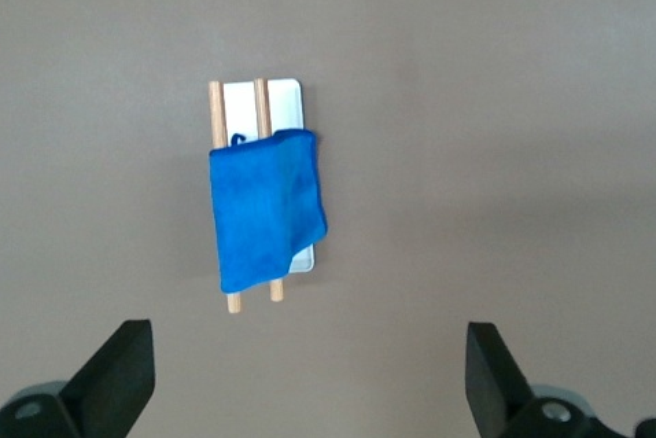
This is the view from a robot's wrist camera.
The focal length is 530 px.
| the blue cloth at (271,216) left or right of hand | left |
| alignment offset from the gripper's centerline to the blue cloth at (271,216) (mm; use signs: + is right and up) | [-66, -38] |
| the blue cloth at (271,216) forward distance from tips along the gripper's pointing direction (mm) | 395 |
